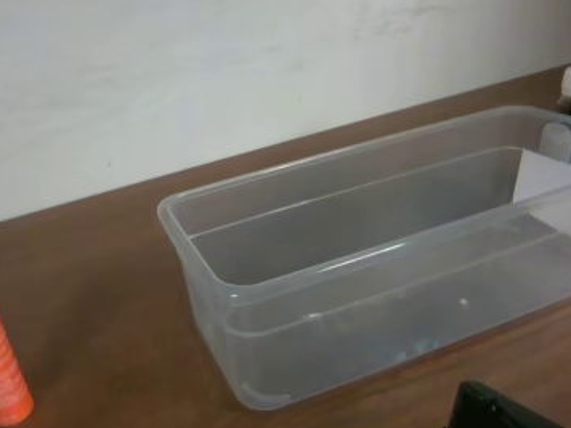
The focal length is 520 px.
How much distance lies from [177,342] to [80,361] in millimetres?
71

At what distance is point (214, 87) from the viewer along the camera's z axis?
0.658 metres

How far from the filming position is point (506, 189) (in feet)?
1.598

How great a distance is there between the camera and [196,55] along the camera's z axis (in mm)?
631

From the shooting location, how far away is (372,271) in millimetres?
295

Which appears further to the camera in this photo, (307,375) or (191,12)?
(191,12)

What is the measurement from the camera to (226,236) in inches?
15.11

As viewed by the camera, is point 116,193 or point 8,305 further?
point 116,193

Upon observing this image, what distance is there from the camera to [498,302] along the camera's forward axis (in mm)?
364

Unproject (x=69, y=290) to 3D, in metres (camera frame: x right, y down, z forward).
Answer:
(-0.191, 0.068, 0.438)

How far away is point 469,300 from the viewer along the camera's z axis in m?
0.348

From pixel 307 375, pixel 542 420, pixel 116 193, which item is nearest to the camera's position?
pixel 542 420

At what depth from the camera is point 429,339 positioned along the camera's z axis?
34.8cm

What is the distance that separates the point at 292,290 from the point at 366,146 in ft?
0.572

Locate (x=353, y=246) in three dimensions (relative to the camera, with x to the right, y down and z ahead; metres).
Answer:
(0.054, 0.027, 0.440)

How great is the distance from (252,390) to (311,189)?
16.2cm

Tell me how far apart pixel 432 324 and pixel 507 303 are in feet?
0.202

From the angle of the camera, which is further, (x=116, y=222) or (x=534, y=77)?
(x=534, y=77)

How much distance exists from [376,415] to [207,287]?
0.127m

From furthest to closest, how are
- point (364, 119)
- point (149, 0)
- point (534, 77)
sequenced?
point (534, 77)
point (364, 119)
point (149, 0)

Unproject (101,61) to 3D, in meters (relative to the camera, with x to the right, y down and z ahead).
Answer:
(-0.210, -0.175, 0.576)

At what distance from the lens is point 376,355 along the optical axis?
1.084 feet

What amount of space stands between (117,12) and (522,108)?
415 mm
